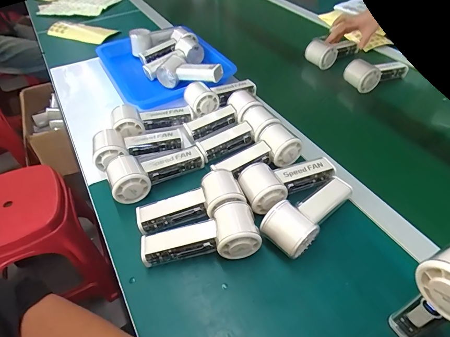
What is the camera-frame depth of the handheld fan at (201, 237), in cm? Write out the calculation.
Opposite edges: (143, 263), (255, 223)
Physical size parallel to the image plane ≈ 16.3 cm
Size in the image = sqrt((255 - 143)^2 + (263 - 223)^2) = 119 px
Focal length ≈ 290 px
Depth = focal length * physical size / size in the image = 290 * 16.3 / 119 = 39.7 cm
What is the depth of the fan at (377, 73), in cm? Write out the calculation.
Opposite edges: (343, 72), (404, 77)
Physical size parallel to the image plane ≈ 13.8 cm
Size in the image = sqrt((404 - 343)^2 + (77 - 72)^2) = 61 px
Depth = focal length * physical size / size in the image = 290 * 13.8 / 61 = 65.6 cm
